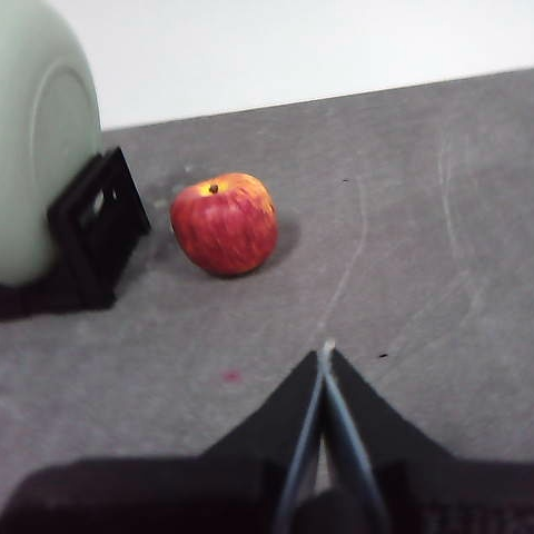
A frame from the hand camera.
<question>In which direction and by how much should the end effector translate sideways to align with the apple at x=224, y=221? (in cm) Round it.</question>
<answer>left: 7</answer>
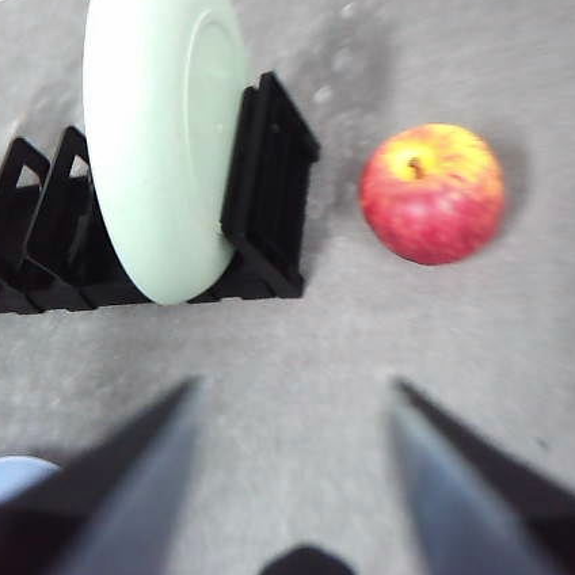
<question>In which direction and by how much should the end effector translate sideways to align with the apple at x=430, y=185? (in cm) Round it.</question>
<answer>right: 7</answer>
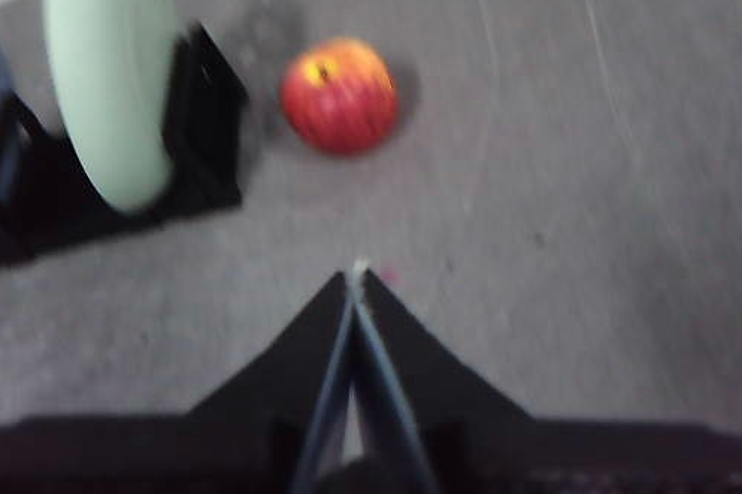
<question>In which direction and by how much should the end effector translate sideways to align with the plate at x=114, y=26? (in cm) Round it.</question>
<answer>left: 13</answer>
